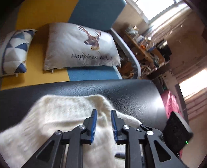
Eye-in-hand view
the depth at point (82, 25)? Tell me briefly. 38.3 cm or so.
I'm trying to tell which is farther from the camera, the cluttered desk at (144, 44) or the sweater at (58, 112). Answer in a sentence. The farther one is the cluttered desk.
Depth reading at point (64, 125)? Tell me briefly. Somewhere near 10.2 cm.
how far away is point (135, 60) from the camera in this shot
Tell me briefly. 48.1 cm or so.
